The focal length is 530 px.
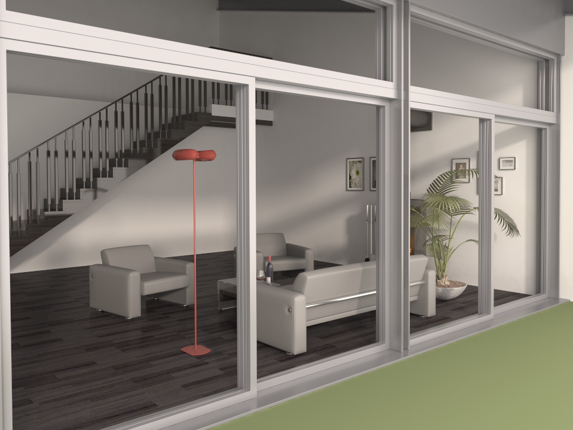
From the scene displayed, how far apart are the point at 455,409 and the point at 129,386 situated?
2310mm

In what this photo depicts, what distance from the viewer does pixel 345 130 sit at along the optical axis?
31.1ft

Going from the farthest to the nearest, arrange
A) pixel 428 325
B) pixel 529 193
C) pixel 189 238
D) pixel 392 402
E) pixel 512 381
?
pixel 189 238, pixel 529 193, pixel 428 325, pixel 512 381, pixel 392 402

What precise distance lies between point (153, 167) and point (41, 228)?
2.77 meters

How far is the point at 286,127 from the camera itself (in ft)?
35.1

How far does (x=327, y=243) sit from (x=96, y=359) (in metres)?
5.95

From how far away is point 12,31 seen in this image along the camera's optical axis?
258cm

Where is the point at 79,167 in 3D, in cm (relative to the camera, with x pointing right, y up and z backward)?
(-372, 85, -945)

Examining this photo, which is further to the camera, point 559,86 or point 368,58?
point 368,58

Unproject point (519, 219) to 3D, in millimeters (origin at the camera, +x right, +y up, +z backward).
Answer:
(3128, -62, -7158)

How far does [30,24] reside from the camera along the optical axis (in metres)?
2.63

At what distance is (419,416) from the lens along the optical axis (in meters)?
3.46

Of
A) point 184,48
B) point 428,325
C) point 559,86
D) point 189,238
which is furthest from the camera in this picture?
point 189,238

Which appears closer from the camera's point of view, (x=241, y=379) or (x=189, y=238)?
(x=241, y=379)

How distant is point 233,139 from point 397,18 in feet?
24.3

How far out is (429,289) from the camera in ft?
19.1

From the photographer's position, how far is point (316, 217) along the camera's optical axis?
10131 millimetres

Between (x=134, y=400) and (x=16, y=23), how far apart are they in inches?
98.9

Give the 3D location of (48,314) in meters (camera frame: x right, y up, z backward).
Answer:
(-2.74, -1.14, -6.09)

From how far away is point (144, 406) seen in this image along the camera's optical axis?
360 cm

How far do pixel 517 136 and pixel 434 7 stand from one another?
3.04 meters

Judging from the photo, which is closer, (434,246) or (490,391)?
(490,391)

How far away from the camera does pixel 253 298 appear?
3.65 metres
